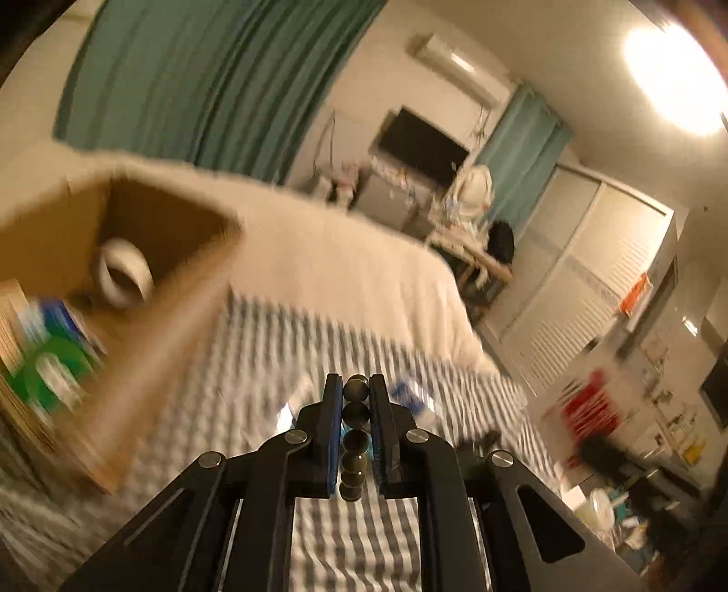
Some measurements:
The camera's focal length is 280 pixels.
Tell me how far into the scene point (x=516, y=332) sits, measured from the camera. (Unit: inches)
Approx. 87.8 in.
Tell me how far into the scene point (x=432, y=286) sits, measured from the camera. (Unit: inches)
Approx. 25.6 in.
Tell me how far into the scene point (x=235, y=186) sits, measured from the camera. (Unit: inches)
Approx. 21.6 in.
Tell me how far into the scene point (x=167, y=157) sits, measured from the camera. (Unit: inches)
Approx. 56.1 in.
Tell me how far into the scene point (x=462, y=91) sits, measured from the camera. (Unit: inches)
Approx. 67.1 in.
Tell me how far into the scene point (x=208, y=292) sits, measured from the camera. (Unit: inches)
Approx. 8.5 in.
